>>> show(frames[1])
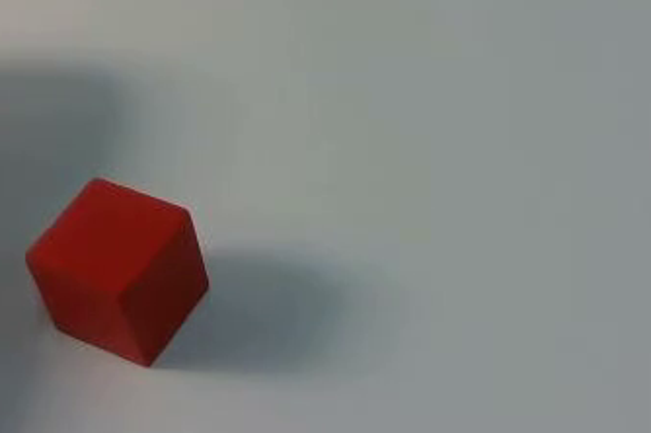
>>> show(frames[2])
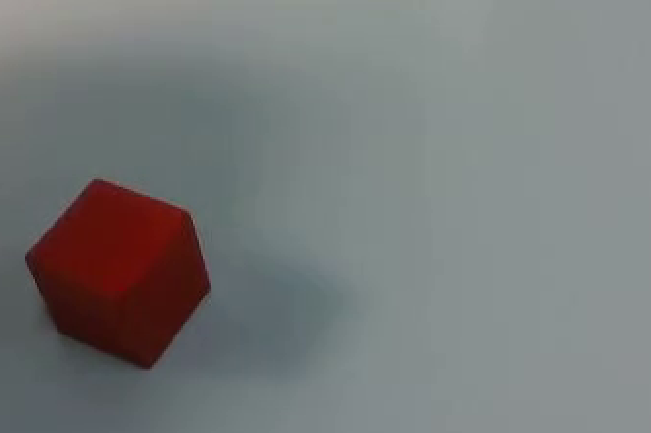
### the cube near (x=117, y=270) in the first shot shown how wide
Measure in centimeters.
Just about 6.8 centimeters.

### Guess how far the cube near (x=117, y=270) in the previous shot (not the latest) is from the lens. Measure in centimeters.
It's roughly 46.8 centimeters from the lens.

